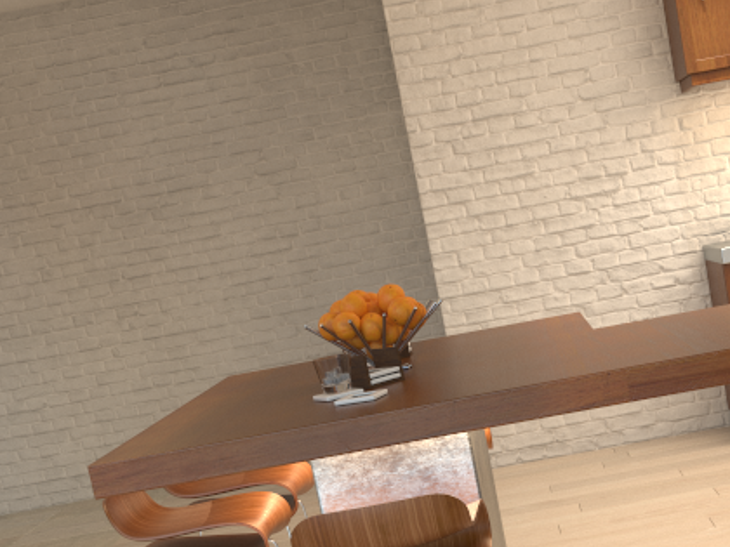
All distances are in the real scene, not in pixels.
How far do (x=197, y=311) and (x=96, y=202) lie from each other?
85 centimetres

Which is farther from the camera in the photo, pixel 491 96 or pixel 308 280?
pixel 308 280

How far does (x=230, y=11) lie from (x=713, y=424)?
3.75 metres

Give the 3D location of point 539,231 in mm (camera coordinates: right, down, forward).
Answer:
(861, -201, 7522)

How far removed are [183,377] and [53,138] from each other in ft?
5.14

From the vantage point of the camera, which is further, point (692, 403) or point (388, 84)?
point (388, 84)

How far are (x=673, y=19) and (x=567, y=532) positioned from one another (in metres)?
2.63

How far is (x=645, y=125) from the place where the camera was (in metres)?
7.46

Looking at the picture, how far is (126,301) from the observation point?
9.29 m

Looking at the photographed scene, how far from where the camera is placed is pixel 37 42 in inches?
365

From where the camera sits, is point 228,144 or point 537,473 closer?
point 537,473

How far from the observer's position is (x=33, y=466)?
30.8ft

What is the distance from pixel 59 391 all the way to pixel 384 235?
7.14ft

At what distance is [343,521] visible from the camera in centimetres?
293

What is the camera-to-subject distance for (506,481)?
23.5ft

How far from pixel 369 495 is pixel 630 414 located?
4267 mm

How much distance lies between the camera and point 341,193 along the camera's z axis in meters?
9.15

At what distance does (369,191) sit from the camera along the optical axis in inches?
360

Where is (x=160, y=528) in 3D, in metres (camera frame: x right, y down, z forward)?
(-0.51, 0.64, 3.80)

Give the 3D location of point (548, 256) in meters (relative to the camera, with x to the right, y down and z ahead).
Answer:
(0.91, -0.08, 7.52)

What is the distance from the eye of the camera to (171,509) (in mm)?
3934
